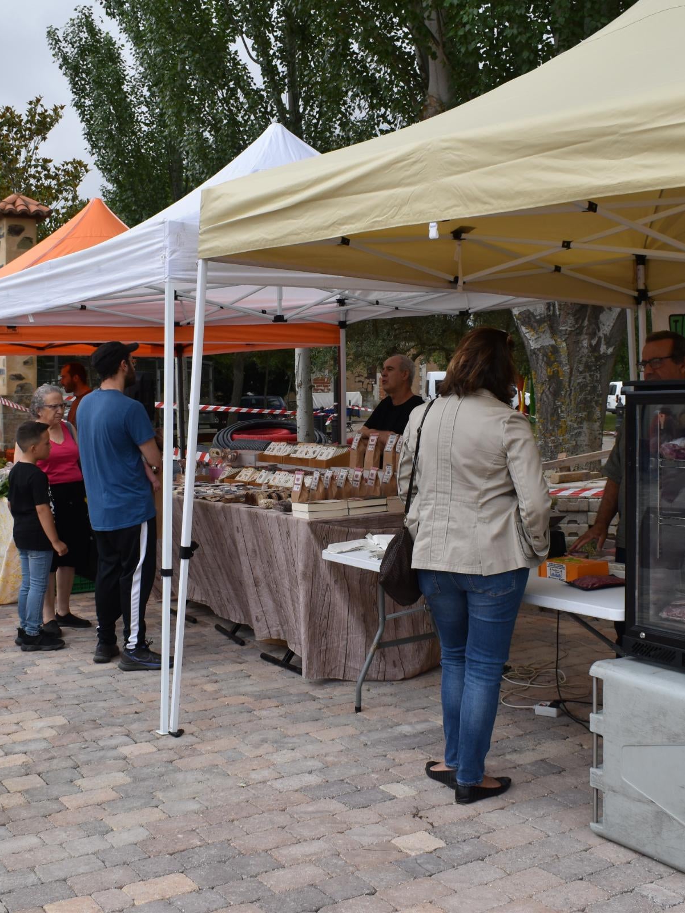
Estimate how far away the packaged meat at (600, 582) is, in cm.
374.0
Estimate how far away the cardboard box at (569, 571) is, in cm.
379.5
